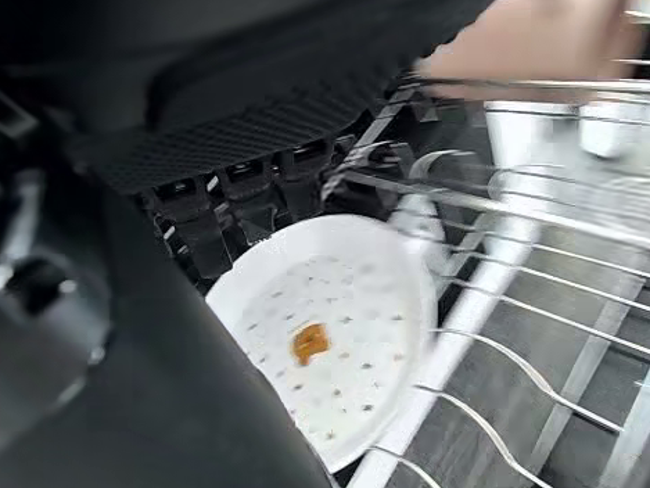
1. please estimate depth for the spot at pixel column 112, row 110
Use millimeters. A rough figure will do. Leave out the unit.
54
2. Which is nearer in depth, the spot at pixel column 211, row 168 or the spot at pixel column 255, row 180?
spot at pixel column 211, row 168
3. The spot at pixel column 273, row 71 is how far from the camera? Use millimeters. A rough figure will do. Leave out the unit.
60
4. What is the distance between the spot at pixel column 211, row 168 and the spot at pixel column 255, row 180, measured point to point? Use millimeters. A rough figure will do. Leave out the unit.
78
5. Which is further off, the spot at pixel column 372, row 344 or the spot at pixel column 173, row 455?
spot at pixel column 372, row 344
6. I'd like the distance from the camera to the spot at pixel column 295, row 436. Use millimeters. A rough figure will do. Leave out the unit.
78
